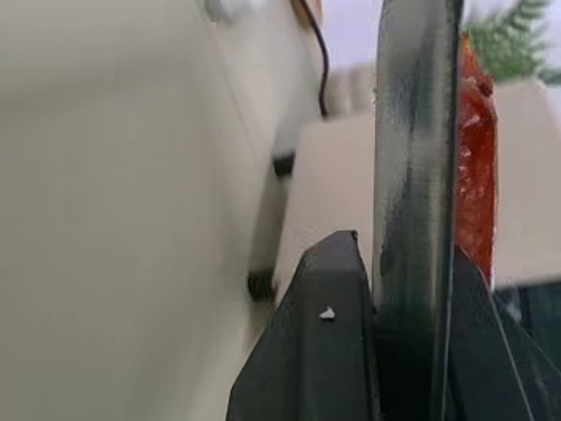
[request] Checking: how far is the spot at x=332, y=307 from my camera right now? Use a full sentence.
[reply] The depth of the spot at x=332, y=307 is 7.2 centimetres.
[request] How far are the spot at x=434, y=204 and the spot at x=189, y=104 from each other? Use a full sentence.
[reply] Going straight from the spot at x=434, y=204 to the spot at x=189, y=104 covers 26.3 centimetres.
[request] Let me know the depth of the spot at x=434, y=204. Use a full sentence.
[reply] The spot at x=434, y=204 appears at a camera distance of 6.3 centimetres.
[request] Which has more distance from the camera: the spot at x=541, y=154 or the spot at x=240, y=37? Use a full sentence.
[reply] Looking at the spot at x=240, y=37 and the spot at x=541, y=154, the one further back is the spot at x=240, y=37.
